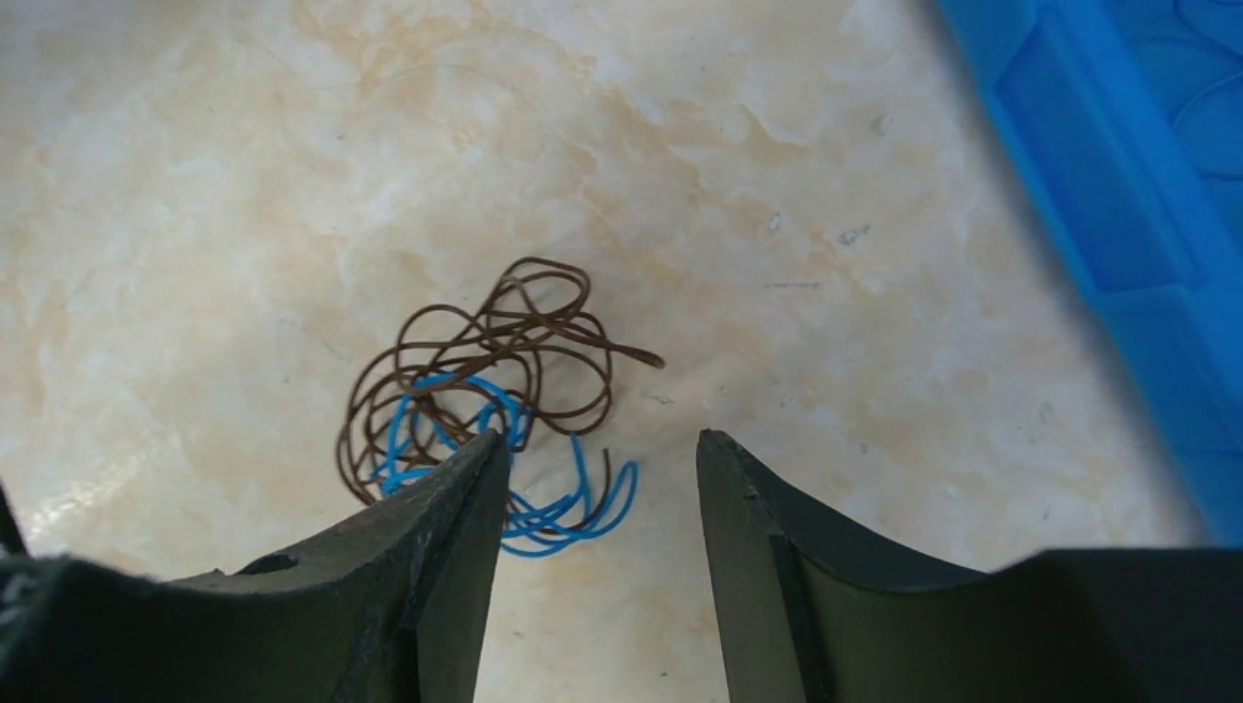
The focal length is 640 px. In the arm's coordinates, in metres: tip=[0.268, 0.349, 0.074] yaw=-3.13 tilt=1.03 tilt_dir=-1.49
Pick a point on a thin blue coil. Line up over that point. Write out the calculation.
Thin blue coil: pixel (532, 519)
Spot straight below the gripper: (629, 446)
Offset right in the image ≈ -0.031 m
Offset up in the image ≈ -0.024 m
Image right, in the arm's axes = (cos(yaw), sin(yaw)) = (cos(-3.13), sin(-3.13)) = (-1.000, -0.012)
Image up, in the arm's axes = (-sin(yaw), cos(yaw)) = (0.012, -1.000)
Move = offset right × image right + offset up × image up = -0.031 × (-1.000, -0.012) + (-0.024) × (0.012, -1.000) = (0.031, 0.024) m
Target = tip + move = (0.268, 0.349) + (0.031, 0.024) = (0.299, 0.373) m
Length of the move = √(0.031² + 0.024²) = 0.039 m
Lined up before moving (within 0.02 m)? 0.039 ≥ 0.02, so no
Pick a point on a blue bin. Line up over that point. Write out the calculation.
Blue bin: pixel (1111, 73)
Spot straight below the gripper: (629, 446)
Offset right in the image ≈ 0.119 m
Offset up in the image ≈ 0.086 m
Image right, in the arm's axes = (cos(yaw), sin(yaw)) = (cos(-3.13), sin(-3.13)) = (-1.000, -0.012)
Image up, in the arm's axes = (-sin(yaw), cos(yaw)) = (0.012, -1.000)
Move = offset right × image right + offset up × image up = 0.119 × (-1.000, -0.012) + 0.086 × (0.012, -1.000) = (-0.118, -0.087) m
Target = tip + move = (0.268, 0.349) + (-0.118, -0.087) = (0.150, 0.262) m
Length of the move = √((-0.118)² + (-0.087)²) = 0.147 m
Lined up before moving (within 0.02 m)? 0.147 ≥ 0.02, so no
